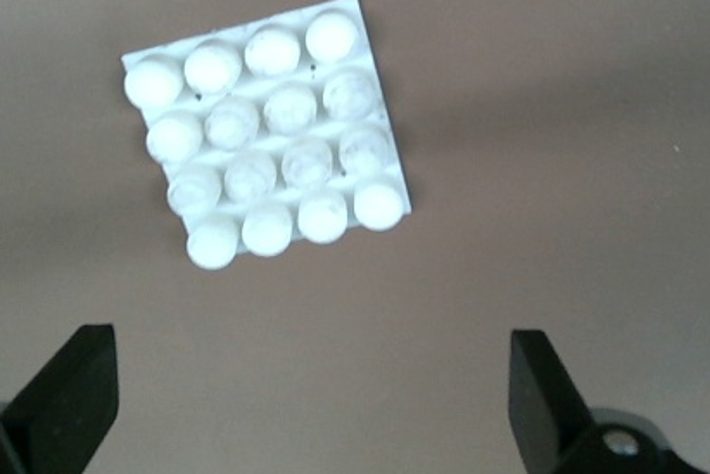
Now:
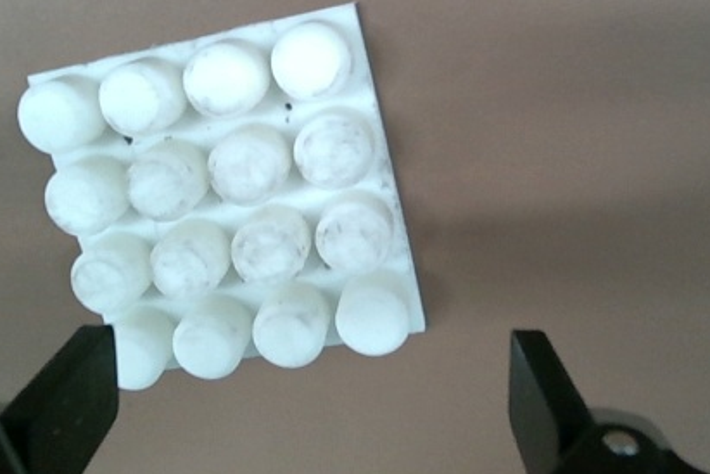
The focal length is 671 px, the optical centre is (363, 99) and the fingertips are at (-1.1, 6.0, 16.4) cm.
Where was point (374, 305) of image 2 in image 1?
[378, 196]
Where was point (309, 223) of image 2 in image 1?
[331, 144]
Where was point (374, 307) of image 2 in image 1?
[378, 197]
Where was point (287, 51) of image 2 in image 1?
[316, 33]
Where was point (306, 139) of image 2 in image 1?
[332, 91]
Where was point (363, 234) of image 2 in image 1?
[372, 151]
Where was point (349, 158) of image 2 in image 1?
[361, 102]
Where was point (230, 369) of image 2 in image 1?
[283, 248]
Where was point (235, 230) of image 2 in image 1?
[283, 154]
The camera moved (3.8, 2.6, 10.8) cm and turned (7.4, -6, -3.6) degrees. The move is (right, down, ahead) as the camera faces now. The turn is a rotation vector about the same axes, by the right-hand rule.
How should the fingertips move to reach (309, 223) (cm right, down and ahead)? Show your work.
In image 1: (331, 144)
Lens distortion: small
Corrected for the turn = (331, 144) rotated by (-7.4, 6, 3.6) degrees = (396, 232)
Disparity in x = 396 - 309 = 87 px
Pixels from centre = 396 - 363 = 33 px
Depth = (focal length * move right - pixels from centre * move ahead) / disparity = (671 * 3.8 - 33 * 10.8) / 87 = (2549.8 - 356.4) / 87 = 2193.4 / 87 = 25.2 cm
Right of the camera = (x - centre x) * depth / focal length = (309 - 363) * 25.2 / 671 = -2.0 cm
Down from the camera = (y - centre y) * depth / focal length = (223 - 99) * 25.2 / 671 = 4.7 cm
From the fingertips = (right, down, depth) - fingertips = (-2.0, 4.7, 25.2) - (-1.1, 6.0, 16.4) = (-0.9, -1.3, 8.8) cm
Is that point where the fingertips would close? no
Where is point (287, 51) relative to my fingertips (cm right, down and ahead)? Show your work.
In image 1: (316, 33)
Lens distortion: small
Corrected for the turn = (316, 33) rotated by (-7.4, 6, 3.6) degrees = (388, 119)
Disparity in x = 388 - 287 = 101 px
Pixels from centre = 388 - 363 = 25 px
Depth = (focal length * move right - pixels from centre * move ahead) / disparity = (671 * 3.8 - 25 * 10.8) / 101 = (2549.8 - 270) / 101 = 2279.8 / 101 = 22.6 cm
Right of the camera = (x - centre x) * depth / focal length = (287 - 363) * 22.6 / 671 = -2.6 cm
Down from the camera = (y - centre y) * depth / focal length = (51 - 99) * 22.6 / 671 = -1.6 cm
From the fingertips = (right, down, depth) - fingertips = (-2.6, -1.6, 22.6) - (-1.1, 6.0, 16.4) = (-1.5, -7.6, 6.2) cm
Is that point where the fingertips would close? no
